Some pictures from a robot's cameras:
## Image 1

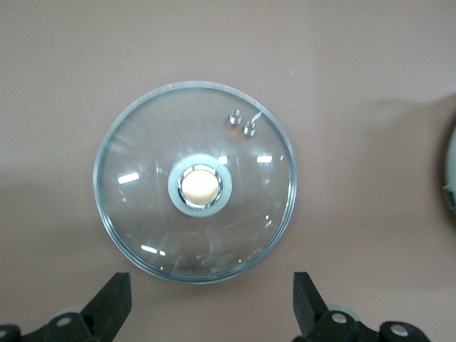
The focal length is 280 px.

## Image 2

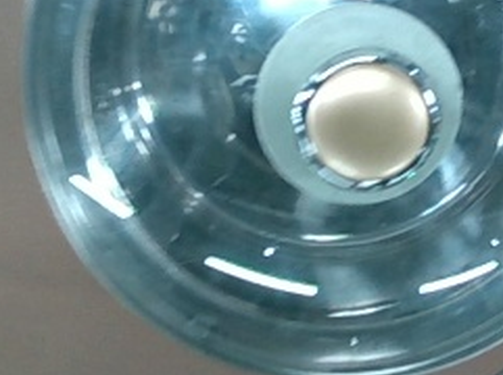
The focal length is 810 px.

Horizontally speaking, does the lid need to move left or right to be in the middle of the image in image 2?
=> Left.
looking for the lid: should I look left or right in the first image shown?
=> Left.
